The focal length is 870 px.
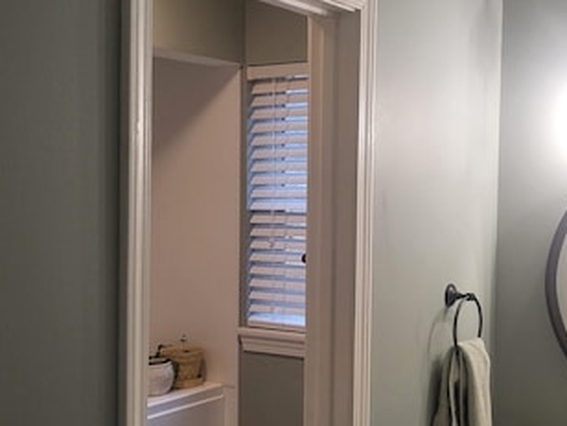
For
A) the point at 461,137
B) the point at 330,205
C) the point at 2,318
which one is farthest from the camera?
the point at 461,137

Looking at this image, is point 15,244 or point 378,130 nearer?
point 15,244

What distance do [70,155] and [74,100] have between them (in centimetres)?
8

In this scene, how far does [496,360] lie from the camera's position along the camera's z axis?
2574 millimetres

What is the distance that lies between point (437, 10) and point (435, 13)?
0.02 meters

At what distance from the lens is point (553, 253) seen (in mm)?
2472

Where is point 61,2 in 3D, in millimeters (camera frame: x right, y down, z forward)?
(-321, -305, 1296)

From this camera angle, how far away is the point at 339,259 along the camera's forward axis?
2.00 meters

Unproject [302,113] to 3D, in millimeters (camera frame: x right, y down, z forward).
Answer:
(71, -353, 3123)

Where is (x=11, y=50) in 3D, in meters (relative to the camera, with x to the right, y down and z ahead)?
(-0.37, -0.22, 1.23)

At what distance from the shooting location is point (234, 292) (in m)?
3.26

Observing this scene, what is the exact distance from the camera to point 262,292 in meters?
3.23

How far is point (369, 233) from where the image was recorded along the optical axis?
2006 millimetres

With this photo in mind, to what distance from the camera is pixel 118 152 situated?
4.53 ft

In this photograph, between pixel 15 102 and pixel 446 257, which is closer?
pixel 15 102

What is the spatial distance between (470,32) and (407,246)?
67 centimetres

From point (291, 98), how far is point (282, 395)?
1.06 m

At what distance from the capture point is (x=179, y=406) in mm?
3093

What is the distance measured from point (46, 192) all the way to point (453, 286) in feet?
4.49

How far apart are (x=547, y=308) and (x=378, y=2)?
1046 mm

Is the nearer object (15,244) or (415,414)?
(15,244)

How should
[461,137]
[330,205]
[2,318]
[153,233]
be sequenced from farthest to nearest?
[153,233] → [461,137] → [330,205] → [2,318]

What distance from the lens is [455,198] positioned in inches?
93.1
